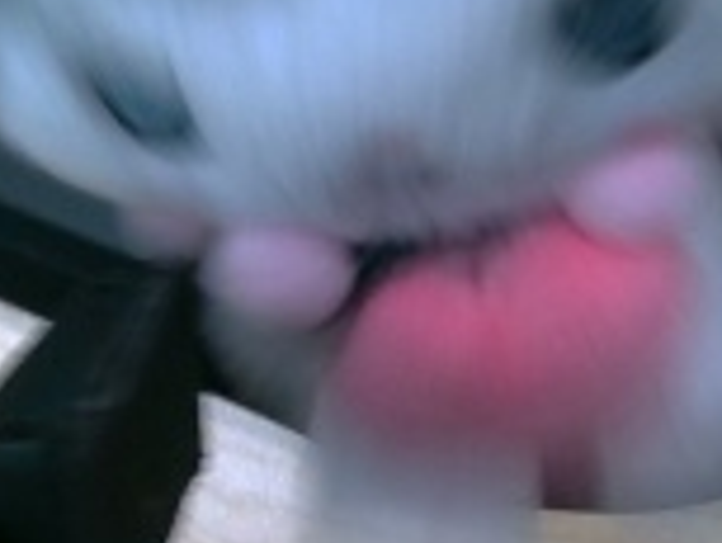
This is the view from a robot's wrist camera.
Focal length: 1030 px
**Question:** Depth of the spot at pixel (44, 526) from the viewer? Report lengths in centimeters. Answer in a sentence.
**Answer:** Measured from the camera, the spot at pixel (44, 526) is 7.1 cm away.

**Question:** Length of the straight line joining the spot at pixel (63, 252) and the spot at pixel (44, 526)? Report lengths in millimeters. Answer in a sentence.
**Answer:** In the real scene, the spot at pixel (63, 252) and the spot at pixel (44, 526) are separated by 146 mm, point to point.

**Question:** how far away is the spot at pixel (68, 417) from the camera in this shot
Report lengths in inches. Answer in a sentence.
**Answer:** The camera sees the spot at pixel (68, 417) at a depth of 2.9 in.

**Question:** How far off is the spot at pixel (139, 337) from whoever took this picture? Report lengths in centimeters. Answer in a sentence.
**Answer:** The range from the camera to the spot at pixel (139, 337) is 8.7 cm.

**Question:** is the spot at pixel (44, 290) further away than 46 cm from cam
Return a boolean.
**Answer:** false

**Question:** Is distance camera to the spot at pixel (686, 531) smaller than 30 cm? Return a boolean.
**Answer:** true

